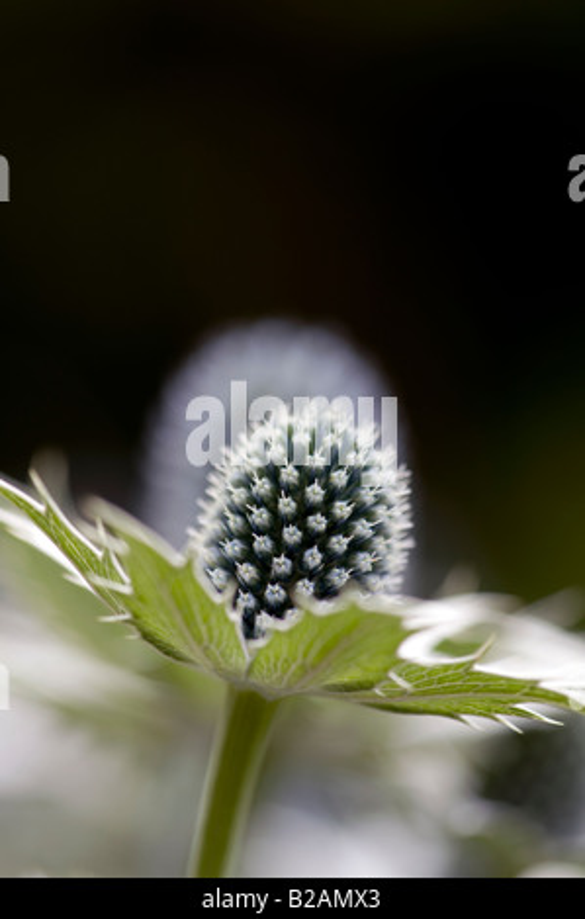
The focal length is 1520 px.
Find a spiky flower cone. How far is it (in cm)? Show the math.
Pixel: (304, 517)
Opposite edges: (210, 579), (394, 454)
Size in the image = sqrt((394 - 210)**2 + (579 - 454)**2) = 222 px
True size ~ 2.3 cm
Depth = focal length * true size / size in the image = 1520 * 2.3 / 222 = 15.7 cm
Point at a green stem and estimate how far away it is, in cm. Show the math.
Pixel: (231, 783)
Opposite edges: (208, 876), (253, 693)
Size in the image = sqrt((253 - 208)**2 + (876 - 693)**2) = 188 px
True size ~ 1.8 cm
Depth = focal length * true size / size in the image = 1520 * 1.8 / 188 = 14.6 cm
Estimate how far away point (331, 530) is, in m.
0.15
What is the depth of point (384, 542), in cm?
15.7
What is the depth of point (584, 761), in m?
0.20
